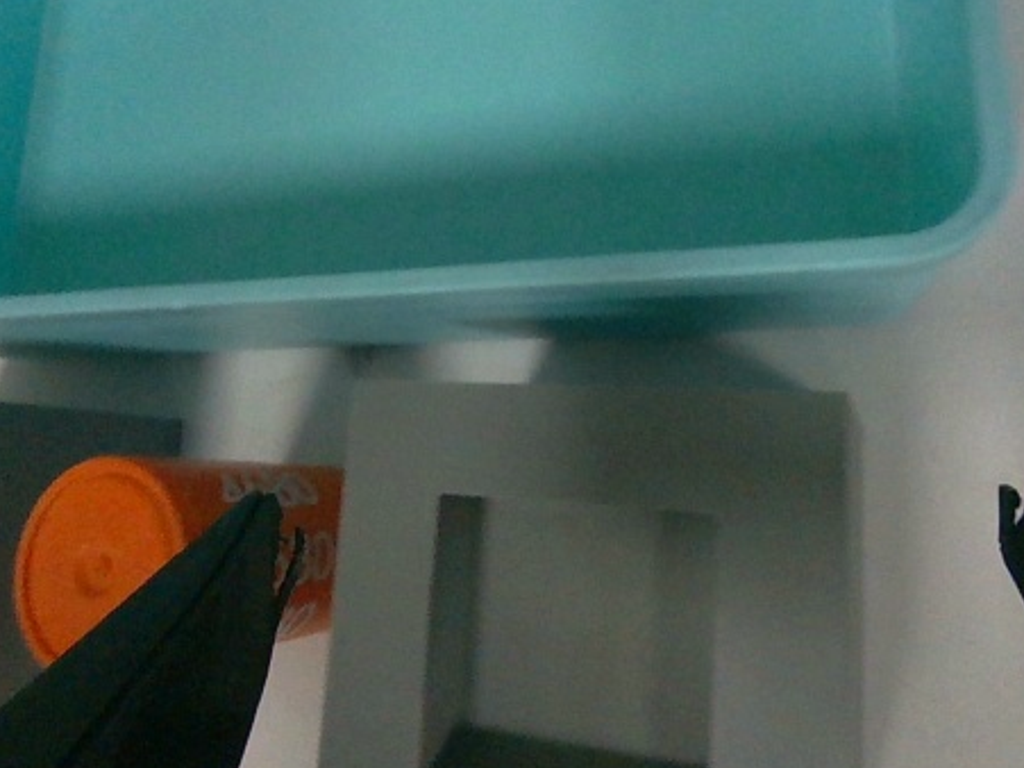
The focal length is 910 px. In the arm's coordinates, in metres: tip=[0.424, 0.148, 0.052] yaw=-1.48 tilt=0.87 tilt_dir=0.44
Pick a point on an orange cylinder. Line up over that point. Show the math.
Orange cylinder: pixel (114, 514)
Where the gripper would land: (704, 520)
Gap right in the picture: about -0.122 m
Gap up in the picture: about 0.000 m
Picture right, in the arm's axes = (cos(yaw), sin(yaw)) = (cos(-1.48), sin(-1.48)) = (0.091, -0.996)
Picture up, in the arm's axes = (-sin(yaw), cos(yaw)) = (0.996, 0.091)
Move = gap right * picture right + gap up * picture up = -0.122 * (0.091, -0.996) + 0.000 * (0.996, 0.091) = (-0.011, 0.122) m
Goal = tip + move = (0.424, 0.148) + (-0.011, 0.122) = (0.413, 0.270) m
Distance to move = sqrt((-0.011)^2 + 0.122^2) = 0.122 m
Already lined up (within 0.02 m)? 0.122 >= 0.02, so no
